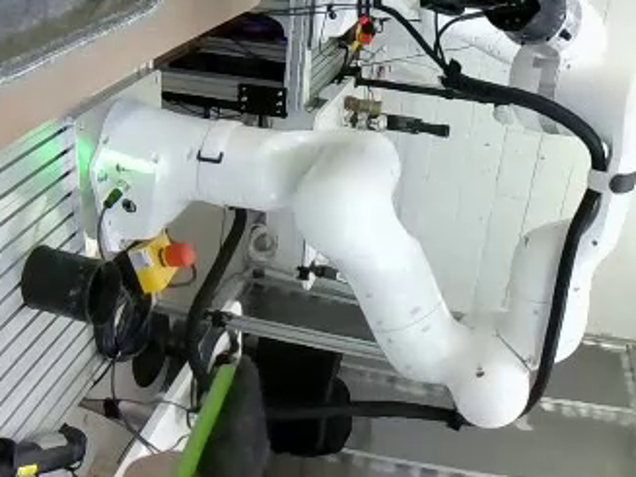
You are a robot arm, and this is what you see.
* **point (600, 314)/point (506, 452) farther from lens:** Point (600, 314)
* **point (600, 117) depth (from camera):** 2.5 ft
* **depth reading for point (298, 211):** 2.8 ft
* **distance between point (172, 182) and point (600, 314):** 11.9 ft
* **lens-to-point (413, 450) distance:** 10.8 ft
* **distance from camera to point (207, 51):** 7.4 ft
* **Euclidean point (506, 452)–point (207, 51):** 7.8 ft
